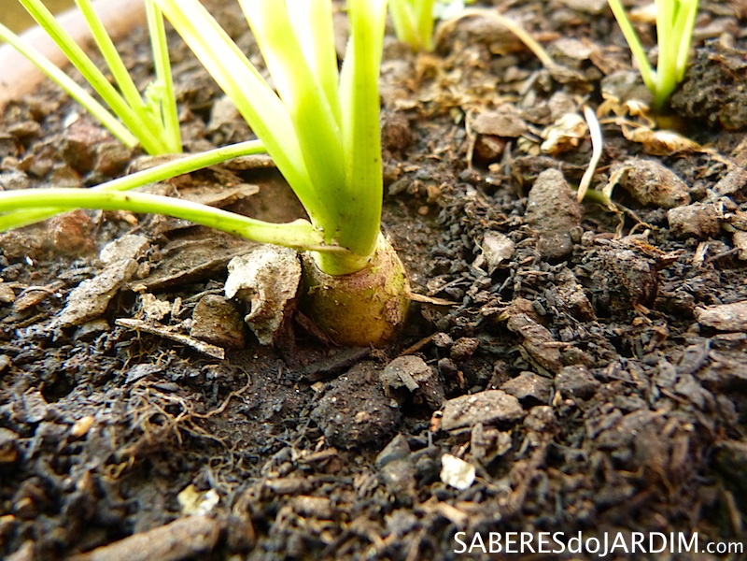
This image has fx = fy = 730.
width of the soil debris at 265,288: 1.5 cm
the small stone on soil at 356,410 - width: 1.4 cm
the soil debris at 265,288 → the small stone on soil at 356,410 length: 3.1 cm
